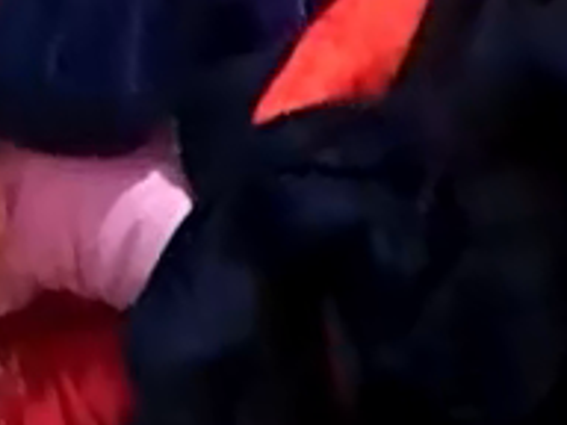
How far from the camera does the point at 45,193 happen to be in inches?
33.15

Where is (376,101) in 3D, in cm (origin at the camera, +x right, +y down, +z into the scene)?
(4.1, -5.0, 77.7)

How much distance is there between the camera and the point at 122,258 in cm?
84.5

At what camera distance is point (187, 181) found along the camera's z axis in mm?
840

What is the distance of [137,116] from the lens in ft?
2.766

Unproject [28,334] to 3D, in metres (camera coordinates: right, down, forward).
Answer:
(-0.126, 0.060, 0.847)

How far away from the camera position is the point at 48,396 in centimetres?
85.0

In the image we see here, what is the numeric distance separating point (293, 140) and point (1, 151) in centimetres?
15.2

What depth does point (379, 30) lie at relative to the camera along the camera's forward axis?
31.29 inches

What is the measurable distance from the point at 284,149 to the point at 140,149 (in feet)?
0.268

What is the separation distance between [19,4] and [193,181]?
0.430ft

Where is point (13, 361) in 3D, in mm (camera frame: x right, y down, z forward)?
(-133, 74, 850)

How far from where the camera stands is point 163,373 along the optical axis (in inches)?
33.02

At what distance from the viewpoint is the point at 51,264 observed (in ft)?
2.784

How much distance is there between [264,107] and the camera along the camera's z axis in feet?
2.602
